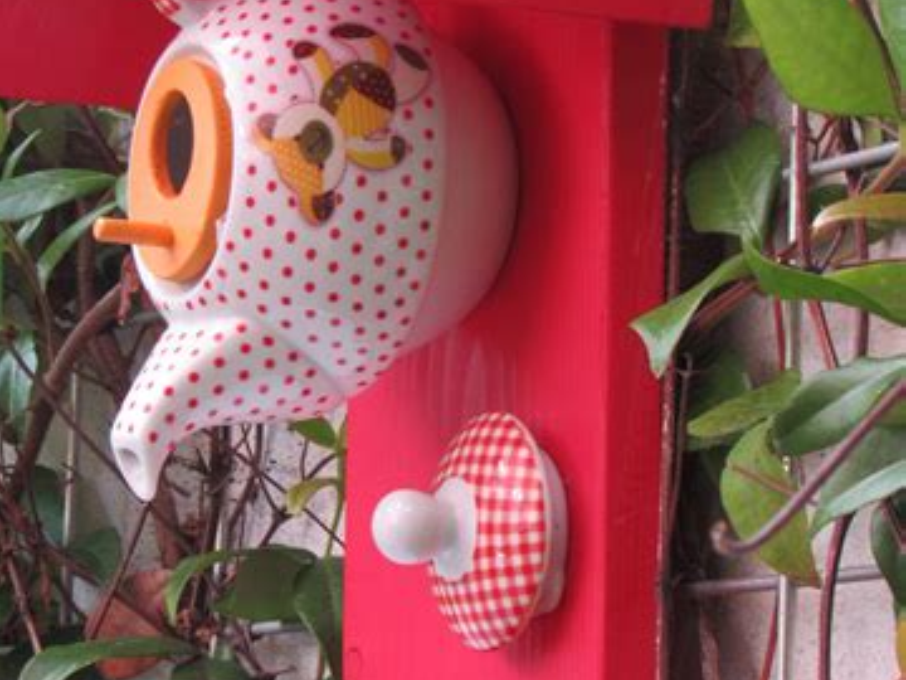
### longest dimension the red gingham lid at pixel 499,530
6.7 cm

